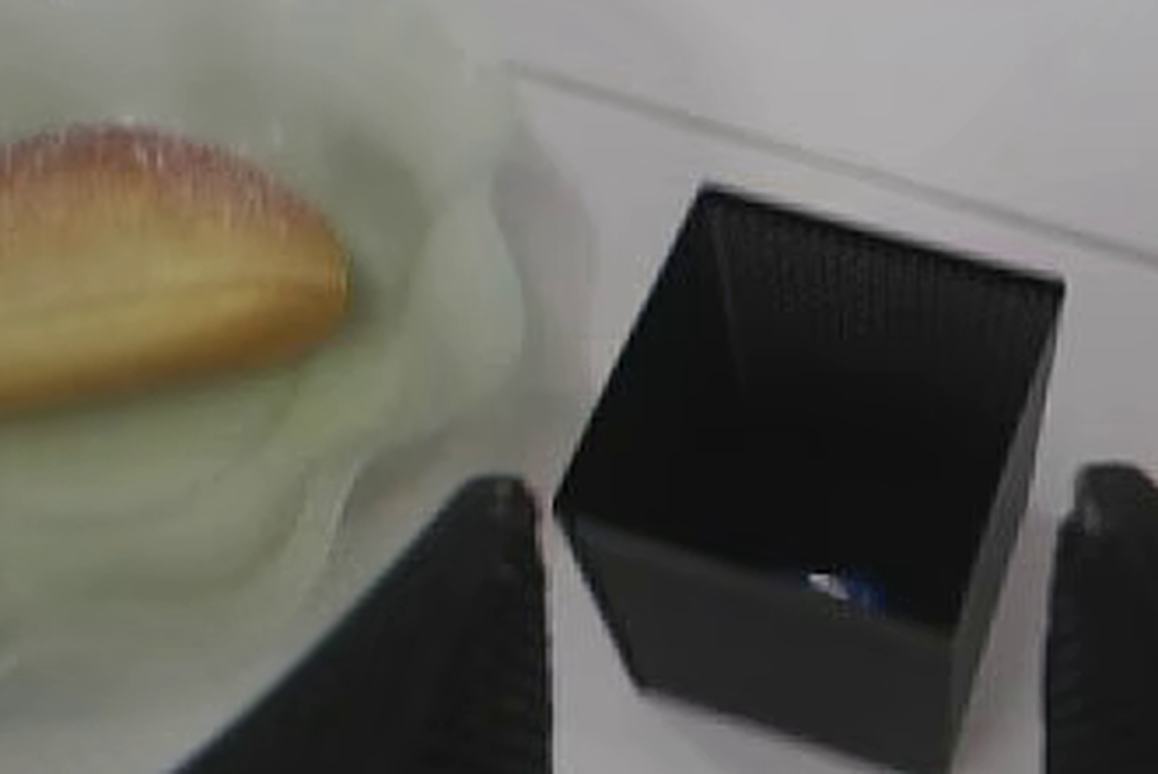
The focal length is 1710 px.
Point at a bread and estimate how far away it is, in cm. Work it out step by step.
Pixel: (71, 267)
Endpoints: (51, 133), (104, 397)
Size in pixels = √((104 − 51)² + (397 − 133)²) = 269 px
True size ≈ 6.0 cm
Distance = focal length × true size ÷ size in pixels = 1710 × 6.0 ÷ 269 = 38.1 cm
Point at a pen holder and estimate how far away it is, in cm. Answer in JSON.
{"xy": [809, 471], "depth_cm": 39.4}
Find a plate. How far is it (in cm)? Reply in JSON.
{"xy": [386, 92], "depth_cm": 43.2}
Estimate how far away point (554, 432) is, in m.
0.416
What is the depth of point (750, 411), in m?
0.391
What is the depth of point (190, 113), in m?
0.457
